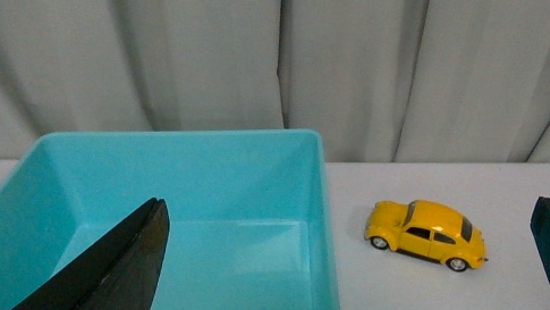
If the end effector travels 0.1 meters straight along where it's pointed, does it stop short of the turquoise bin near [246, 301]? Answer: Yes.
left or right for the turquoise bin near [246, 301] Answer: left
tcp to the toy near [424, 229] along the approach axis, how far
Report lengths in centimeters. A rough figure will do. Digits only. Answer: 21
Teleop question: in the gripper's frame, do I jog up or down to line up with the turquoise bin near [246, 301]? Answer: down
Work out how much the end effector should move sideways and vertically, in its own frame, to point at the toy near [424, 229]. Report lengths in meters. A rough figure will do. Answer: right by 0.10; down by 0.22
